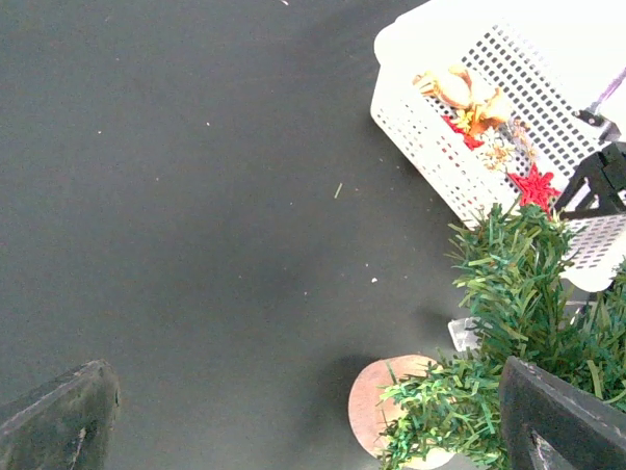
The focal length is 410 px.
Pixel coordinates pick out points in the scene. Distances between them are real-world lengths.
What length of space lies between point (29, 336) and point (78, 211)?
0.367 ft

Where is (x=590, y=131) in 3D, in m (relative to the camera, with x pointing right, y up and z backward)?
(0.306, 0.114, -0.451)

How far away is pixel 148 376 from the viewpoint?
0.336 m

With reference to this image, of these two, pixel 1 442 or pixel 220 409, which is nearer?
pixel 1 442

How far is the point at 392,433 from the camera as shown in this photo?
18.8 cm

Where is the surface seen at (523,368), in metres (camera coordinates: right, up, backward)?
(0.045, -0.028, -0.086)

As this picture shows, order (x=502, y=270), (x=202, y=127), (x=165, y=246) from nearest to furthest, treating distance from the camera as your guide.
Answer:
(x=502, y=270)
(x=165, y=246)
(x=202, y=127)

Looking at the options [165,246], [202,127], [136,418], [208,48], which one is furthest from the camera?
[208,48]

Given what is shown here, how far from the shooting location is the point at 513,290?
0.587ft

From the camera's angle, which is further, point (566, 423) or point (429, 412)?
point (429, 412)

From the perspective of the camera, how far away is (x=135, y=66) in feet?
1.415

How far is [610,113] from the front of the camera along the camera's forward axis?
1.431 feet

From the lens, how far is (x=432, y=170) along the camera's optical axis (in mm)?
475

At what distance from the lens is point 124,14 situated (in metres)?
0.448

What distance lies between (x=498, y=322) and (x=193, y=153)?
0.337 m

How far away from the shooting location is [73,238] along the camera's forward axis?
35.3 centimetres

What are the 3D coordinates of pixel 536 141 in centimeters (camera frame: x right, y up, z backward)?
(31.7, 13.2, -58.0)

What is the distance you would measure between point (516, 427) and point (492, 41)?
1.959 feet

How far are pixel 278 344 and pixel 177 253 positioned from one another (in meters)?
0.127

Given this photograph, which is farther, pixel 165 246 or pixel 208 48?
pixel 208 48

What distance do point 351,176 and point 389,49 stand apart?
0.455 feet

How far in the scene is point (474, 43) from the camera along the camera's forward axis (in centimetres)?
57.0

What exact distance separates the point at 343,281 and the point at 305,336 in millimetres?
72
